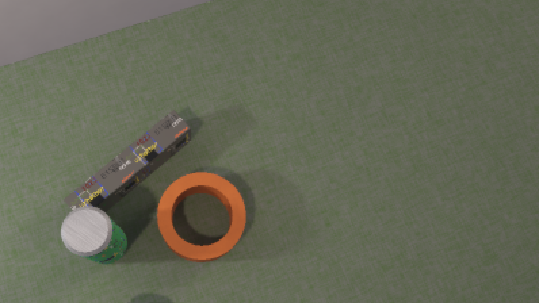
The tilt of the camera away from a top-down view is 19°.
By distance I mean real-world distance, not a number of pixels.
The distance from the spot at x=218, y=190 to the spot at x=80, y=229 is 7 inches.
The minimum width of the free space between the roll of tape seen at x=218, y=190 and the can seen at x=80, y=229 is 2 inches.
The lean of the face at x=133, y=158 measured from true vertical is 90°.
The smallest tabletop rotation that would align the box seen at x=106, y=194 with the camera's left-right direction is 44°.
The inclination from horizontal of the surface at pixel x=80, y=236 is 0°.
